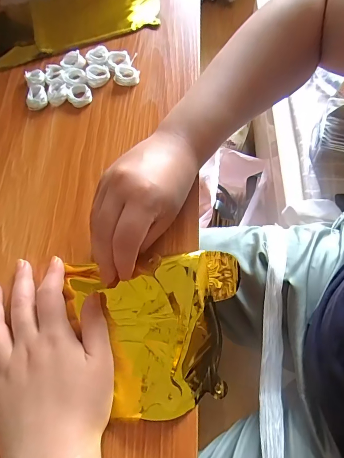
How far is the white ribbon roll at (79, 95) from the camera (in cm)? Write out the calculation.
Endpoints: (67, 96), (92, 96)
True span ≈ 3.0 cm
Span in pixels = 92 − 67 = 25 px
Focal length ≈ 320 px
Distance = focal length × true span / span in pixels = 320 × 3.0 / 25 = 38.4 cm
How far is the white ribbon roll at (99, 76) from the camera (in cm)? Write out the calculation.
Endpoints: (86, 76), (110, 76)
True span ≈ 3.0 cm
Span in pixels = 110 − 86 = 24 px
Distance = focal length × true span / span in pixels = 320 × 3.0 / 24 = 40.0 cm
